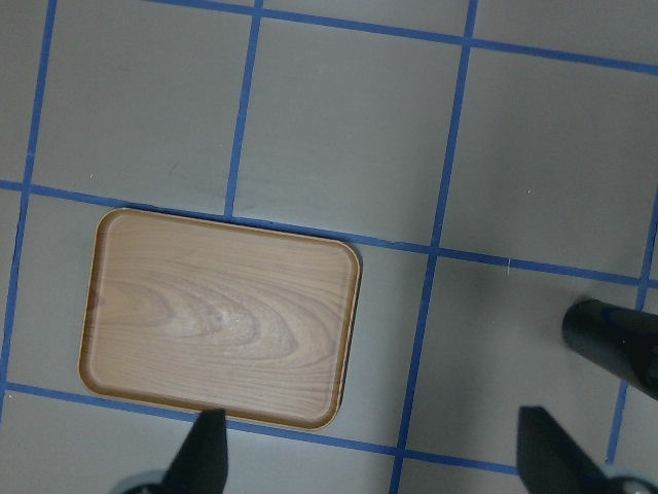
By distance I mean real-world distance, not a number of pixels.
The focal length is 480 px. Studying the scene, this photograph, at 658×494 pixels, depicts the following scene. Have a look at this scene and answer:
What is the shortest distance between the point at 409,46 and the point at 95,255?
1.444 feet

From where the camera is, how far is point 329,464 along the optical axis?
1.848 feet

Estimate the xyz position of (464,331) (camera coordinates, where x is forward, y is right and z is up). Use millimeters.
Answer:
(553, 152, -100)

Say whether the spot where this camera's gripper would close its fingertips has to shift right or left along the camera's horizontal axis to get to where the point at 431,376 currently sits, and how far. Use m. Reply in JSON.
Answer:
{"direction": "right", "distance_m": 0.102}

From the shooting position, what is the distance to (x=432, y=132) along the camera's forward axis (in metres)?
0.547

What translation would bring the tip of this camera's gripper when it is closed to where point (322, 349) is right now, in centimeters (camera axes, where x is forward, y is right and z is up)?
(39.6, -2.5, -6.2)

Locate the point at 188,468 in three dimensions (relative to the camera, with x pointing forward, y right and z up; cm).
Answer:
(11.4, -3.5, -5.4)

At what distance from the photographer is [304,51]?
54.9cm

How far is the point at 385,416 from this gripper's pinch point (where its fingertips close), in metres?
0.426

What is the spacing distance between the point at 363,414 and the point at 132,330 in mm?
291

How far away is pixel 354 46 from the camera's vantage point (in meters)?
0.547

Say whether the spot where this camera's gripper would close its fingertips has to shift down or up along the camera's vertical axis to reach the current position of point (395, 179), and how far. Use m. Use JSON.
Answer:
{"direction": "up", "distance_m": 0.135}

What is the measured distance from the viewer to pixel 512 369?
55.3cm

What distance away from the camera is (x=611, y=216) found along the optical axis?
0.543 metres

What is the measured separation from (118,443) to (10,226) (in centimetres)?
28.9

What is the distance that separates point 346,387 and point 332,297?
0.107 m

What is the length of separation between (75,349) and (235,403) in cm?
20.3

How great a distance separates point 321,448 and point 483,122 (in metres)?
0.424

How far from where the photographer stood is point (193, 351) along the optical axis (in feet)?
1.843

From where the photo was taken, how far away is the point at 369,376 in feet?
1.830

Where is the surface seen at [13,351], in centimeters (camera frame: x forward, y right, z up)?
(57.0, -38.5, -12.7)

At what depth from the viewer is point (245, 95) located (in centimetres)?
55.3
